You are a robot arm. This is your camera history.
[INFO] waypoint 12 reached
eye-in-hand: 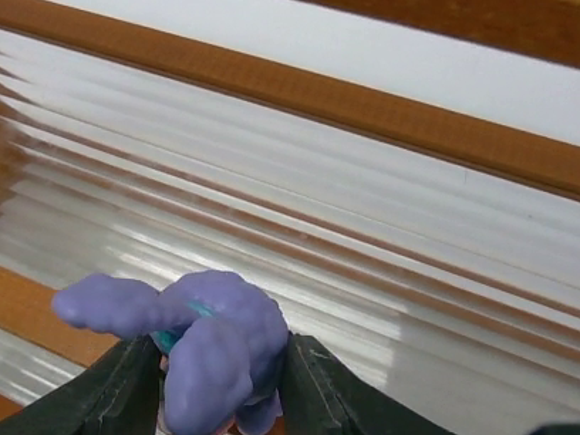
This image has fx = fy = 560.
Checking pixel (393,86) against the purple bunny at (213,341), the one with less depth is the purple bunny at (213,341).
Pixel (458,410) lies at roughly 0.32 m from the camera.
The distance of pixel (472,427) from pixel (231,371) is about 0.25 m.
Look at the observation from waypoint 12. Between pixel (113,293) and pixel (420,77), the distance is 0.36 m.
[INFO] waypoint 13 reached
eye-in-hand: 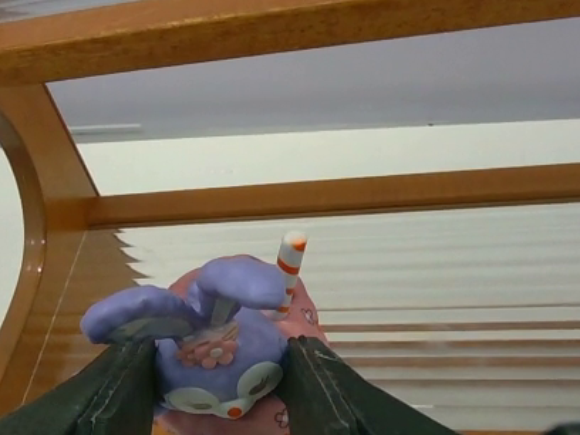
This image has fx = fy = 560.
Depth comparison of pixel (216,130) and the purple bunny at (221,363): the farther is pixel (216,130).
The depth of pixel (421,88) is 0.55 m.
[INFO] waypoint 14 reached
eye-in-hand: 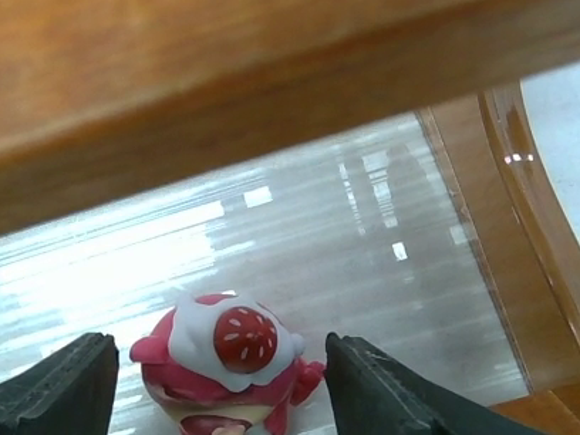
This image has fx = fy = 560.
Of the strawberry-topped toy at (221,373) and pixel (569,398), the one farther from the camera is pixel (569,398).
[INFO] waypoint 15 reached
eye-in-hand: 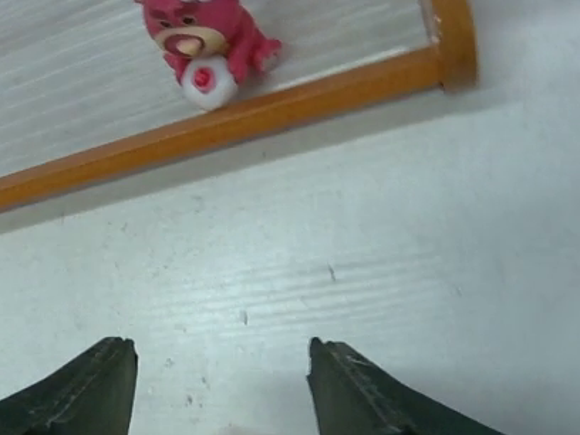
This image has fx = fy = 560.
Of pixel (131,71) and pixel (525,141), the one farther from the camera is pixel (131,71).
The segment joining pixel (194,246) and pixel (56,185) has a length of 0.06 m.
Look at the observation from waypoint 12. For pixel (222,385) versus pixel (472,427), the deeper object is pixel (472,427).
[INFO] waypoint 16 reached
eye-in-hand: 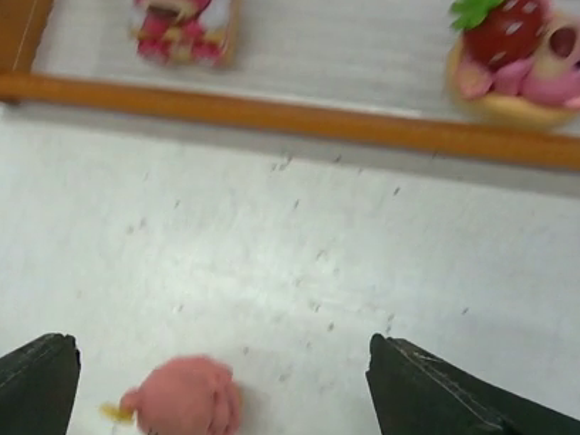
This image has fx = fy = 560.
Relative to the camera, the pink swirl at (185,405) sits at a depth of 0.17 m.
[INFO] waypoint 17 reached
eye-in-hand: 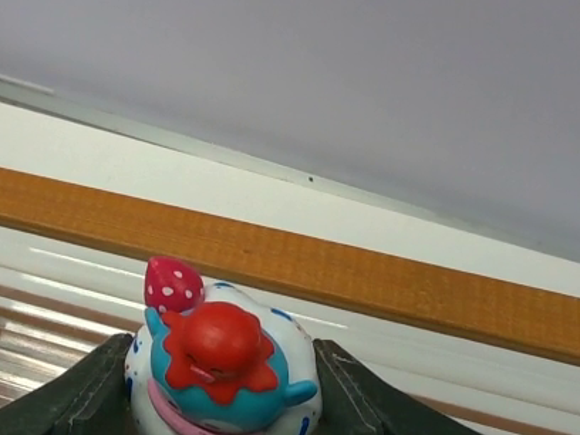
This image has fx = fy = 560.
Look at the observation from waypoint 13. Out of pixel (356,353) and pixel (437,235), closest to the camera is pixel (356,353).
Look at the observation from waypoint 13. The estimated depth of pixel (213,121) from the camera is 0.58 m.
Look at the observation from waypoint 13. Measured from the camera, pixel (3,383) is 0.19 m away.
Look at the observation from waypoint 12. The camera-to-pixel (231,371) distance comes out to 0.11 m.
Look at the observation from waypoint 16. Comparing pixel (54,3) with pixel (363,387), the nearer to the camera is pixel (363,387).
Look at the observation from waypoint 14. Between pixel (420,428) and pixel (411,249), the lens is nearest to pixel (420,428).
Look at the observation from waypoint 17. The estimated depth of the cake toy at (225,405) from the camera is 0.09 m.
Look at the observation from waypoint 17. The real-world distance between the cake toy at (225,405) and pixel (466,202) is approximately 0.48 m.
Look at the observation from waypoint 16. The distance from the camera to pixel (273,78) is 0.29 m.
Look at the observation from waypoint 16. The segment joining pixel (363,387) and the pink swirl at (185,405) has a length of 0.09 m.
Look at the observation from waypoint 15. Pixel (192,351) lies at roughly 0.22 m from the camera.
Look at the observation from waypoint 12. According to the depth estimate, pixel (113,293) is 0.12 m from the camera.
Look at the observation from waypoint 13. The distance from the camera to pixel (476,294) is 0.23 m.
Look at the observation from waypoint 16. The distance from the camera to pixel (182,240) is 0.27 m.
